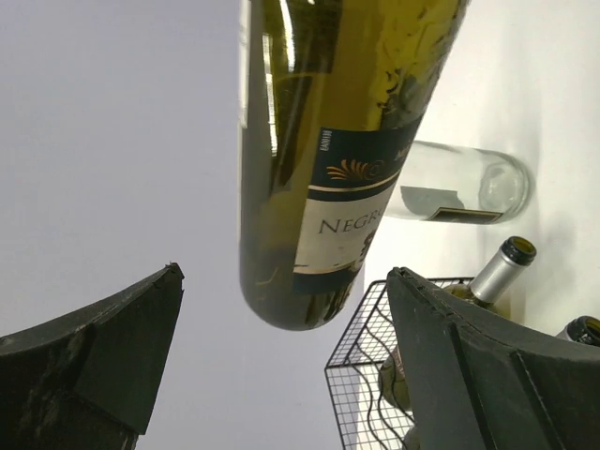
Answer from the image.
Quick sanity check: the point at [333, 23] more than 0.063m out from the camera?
Yes
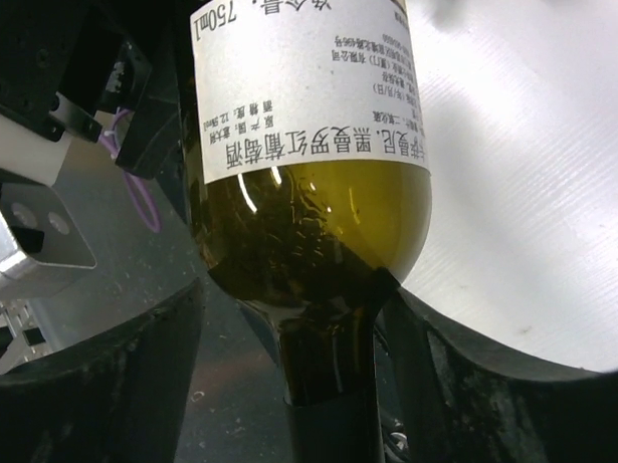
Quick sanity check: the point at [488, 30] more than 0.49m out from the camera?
No
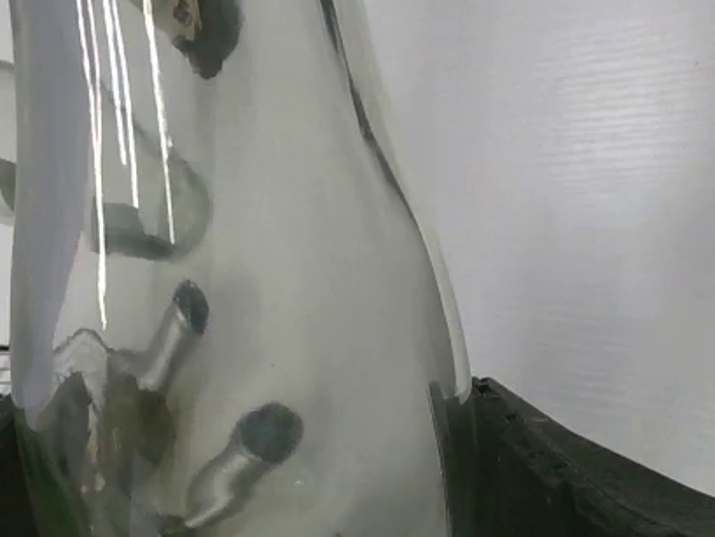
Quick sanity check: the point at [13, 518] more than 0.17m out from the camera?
No
